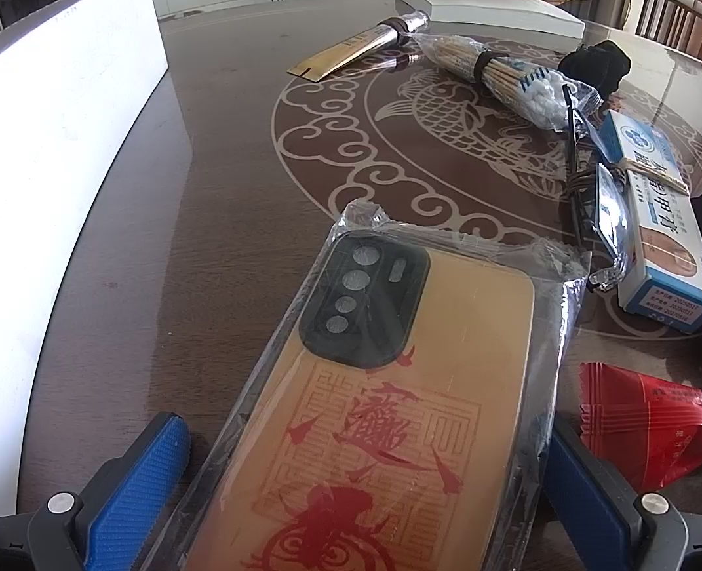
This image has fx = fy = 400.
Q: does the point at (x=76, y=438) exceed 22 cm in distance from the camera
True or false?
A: false
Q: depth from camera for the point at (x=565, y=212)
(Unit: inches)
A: About 6.8 in.
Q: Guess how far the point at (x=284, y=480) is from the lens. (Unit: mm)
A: The depth is 90 mm.
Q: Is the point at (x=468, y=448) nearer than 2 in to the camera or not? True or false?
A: false
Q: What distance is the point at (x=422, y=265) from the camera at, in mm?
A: I'd say 125 mm.
